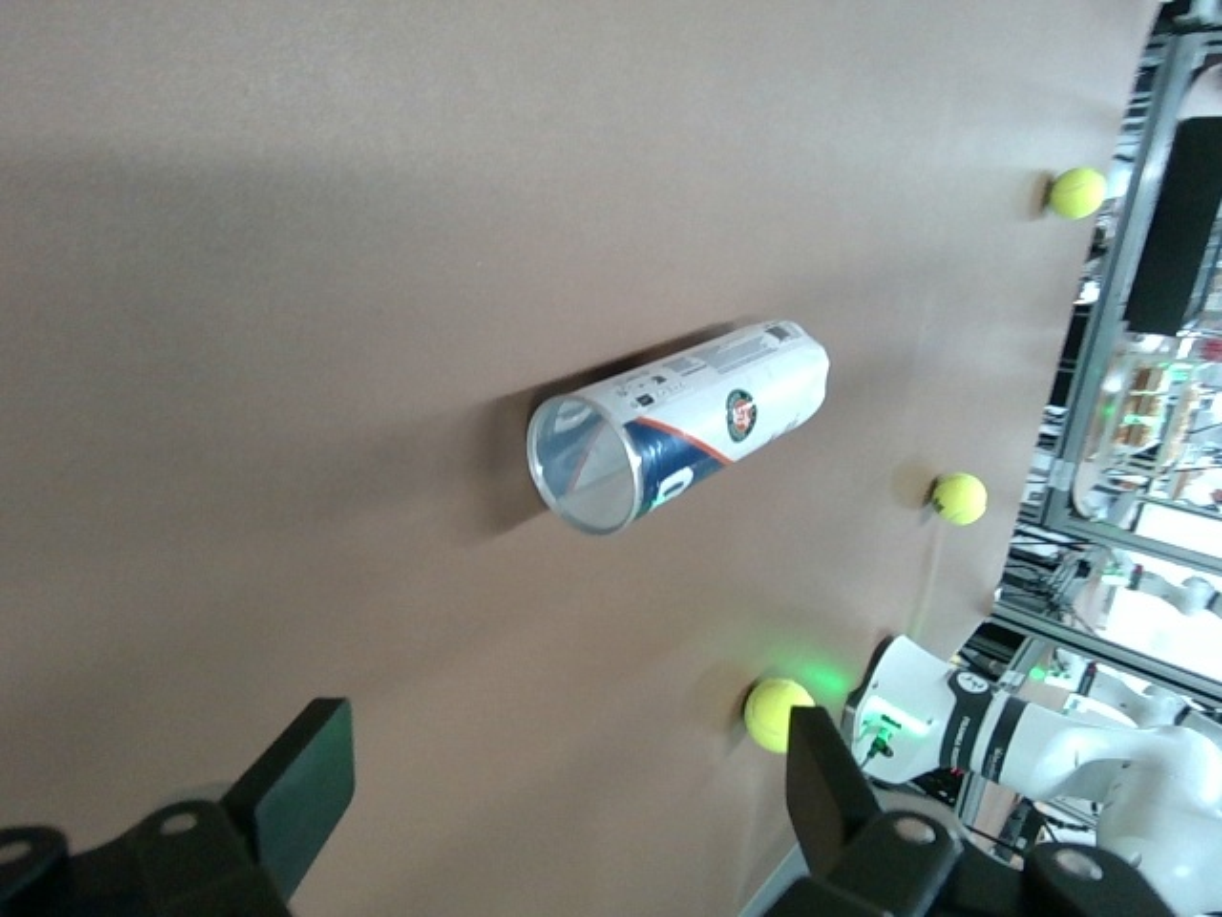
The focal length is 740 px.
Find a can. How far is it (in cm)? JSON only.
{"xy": [621, 444], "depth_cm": 35.9}
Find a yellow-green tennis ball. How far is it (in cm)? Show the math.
Location: (770, 702)
Edges: (755, 740), (793, 680)
Span in the image = √((793 - 755)² + (740 - 680)²) = 71 px
True span ≈ 6.6 cm
Distance from the camera = focal length × true span / span in the image = 740 × 6.6 / 71 = 68.8 cm
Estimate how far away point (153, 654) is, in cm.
27.7
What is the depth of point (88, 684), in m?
0.263
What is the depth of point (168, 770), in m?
0.294
